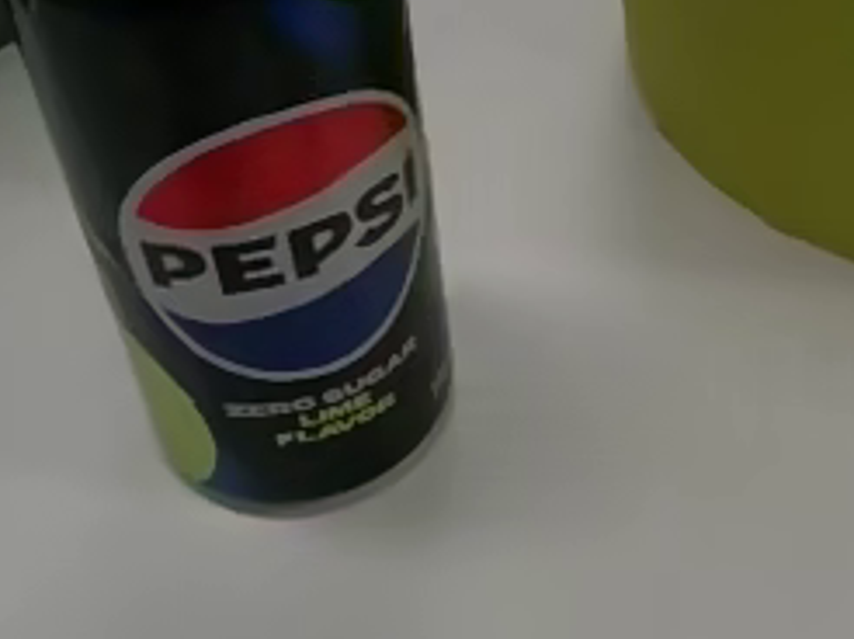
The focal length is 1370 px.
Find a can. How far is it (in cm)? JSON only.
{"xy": [213, 22], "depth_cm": 15.9}
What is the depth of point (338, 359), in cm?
19.6
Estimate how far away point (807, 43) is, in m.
0.219
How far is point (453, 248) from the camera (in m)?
0.259
